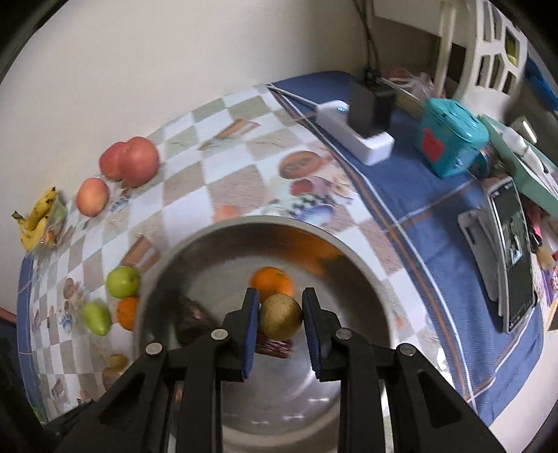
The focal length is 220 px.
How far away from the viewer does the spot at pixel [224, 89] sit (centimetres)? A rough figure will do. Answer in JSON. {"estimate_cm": 36}
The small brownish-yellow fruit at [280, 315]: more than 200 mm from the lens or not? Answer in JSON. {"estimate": false}
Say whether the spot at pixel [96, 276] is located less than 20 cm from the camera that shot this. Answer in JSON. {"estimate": false}
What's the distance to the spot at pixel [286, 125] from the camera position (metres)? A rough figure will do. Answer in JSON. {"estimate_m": 0.30}
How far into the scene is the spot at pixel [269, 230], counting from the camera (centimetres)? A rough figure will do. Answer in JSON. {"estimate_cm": 20}
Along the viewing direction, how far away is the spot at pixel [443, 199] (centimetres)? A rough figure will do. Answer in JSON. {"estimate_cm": 20}
